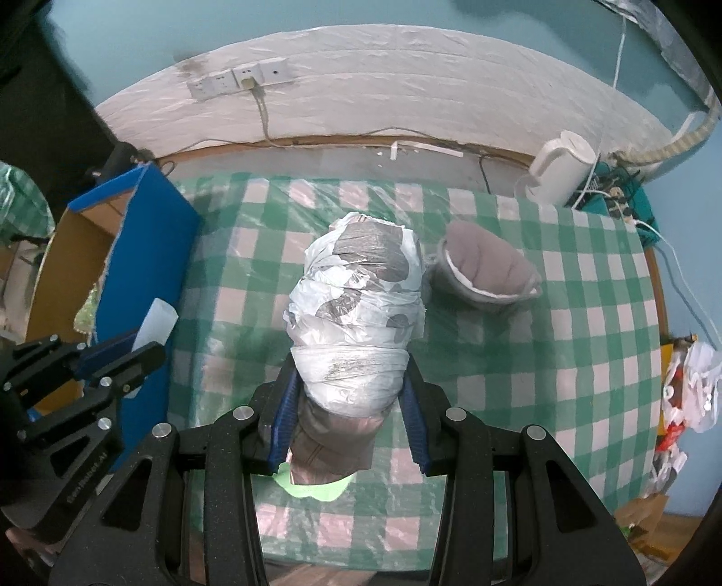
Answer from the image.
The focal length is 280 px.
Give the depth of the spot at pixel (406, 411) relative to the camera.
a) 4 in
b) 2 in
a
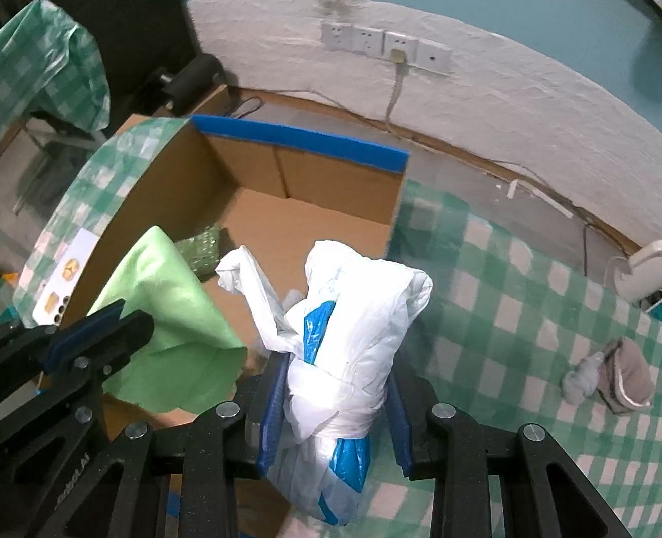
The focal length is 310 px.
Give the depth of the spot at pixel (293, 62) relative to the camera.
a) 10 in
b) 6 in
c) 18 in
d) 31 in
d
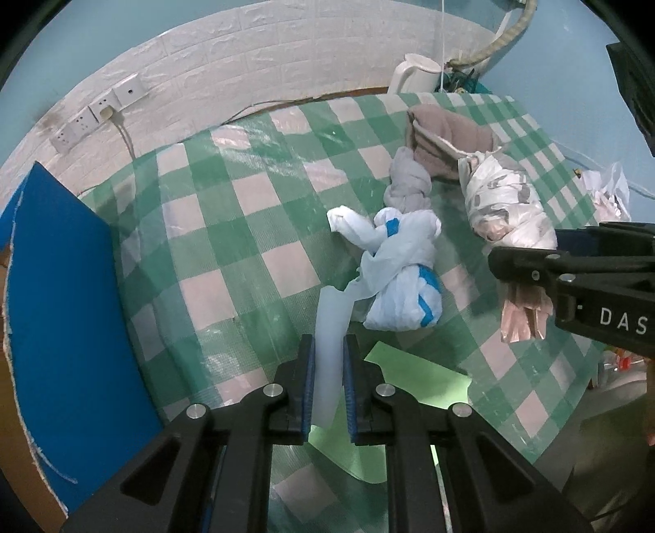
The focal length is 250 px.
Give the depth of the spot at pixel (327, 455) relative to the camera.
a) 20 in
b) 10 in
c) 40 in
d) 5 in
d
